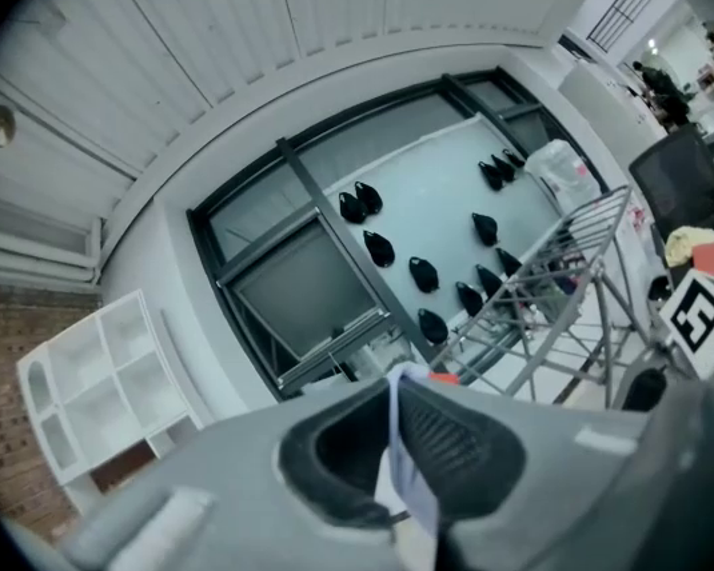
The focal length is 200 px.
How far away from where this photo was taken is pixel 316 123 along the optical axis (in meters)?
1.332

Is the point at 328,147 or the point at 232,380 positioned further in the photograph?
the point at 328,147

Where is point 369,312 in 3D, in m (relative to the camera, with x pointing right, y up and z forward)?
(0.079, -0.184, 1.342)

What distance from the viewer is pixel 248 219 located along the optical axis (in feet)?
4.846

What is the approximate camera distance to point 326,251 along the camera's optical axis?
1.339 metres

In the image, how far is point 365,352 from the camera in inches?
51.60

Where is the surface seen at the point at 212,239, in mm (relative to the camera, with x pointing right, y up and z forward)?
(-1179, 359, 1480)

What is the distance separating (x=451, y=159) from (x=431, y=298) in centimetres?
108.6

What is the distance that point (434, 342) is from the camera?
1.147 meters

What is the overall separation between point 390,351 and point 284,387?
0.710 meters

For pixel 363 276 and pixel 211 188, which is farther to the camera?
pixel 211 188

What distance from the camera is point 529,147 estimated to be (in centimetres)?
123.7

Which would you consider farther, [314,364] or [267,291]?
[267,291]

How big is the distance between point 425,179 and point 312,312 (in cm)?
125.4

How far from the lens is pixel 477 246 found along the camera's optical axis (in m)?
1.213

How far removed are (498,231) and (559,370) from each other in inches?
46.47

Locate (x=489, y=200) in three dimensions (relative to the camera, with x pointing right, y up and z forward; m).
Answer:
(0.964, 0.633, 1.225)

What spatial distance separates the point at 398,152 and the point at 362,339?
4.424ft

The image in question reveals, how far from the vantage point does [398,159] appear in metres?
1.315

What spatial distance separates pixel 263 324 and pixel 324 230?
81.4 centimetres

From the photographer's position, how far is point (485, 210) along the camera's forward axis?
1224mm
